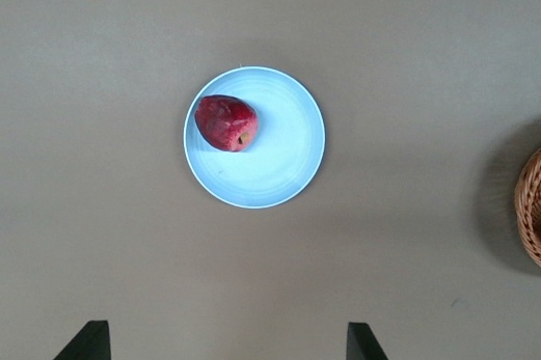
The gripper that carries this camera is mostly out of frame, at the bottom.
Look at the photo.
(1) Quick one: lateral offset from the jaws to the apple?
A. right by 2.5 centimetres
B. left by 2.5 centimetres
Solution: B.
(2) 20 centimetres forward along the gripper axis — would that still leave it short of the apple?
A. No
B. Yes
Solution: B.
